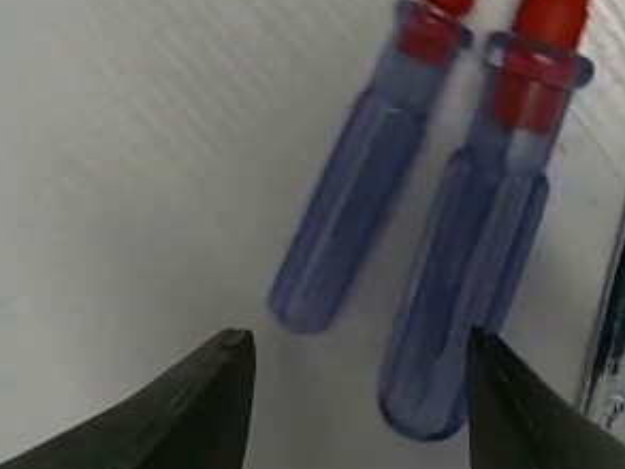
Can you tell how far the spot at (442, 58) is from the camera? About 157 mm from the camera.
Can you tell how far the spot at (519, 269) is from the camera? About 164 mm from the camera.
Can you tell how far the spot at (481, 82) is from the camera? About 163 mm from the camera.
Can you tell how far the spot at (419, 222) is from the camera? About 173 mm from the camera.
Can you tell how far the spot at (263, 18) is from the camera? About 168 mm from the camera.
Can you tell how far the spot at (308, 71) is from the camera? About 169 mm from the camera.
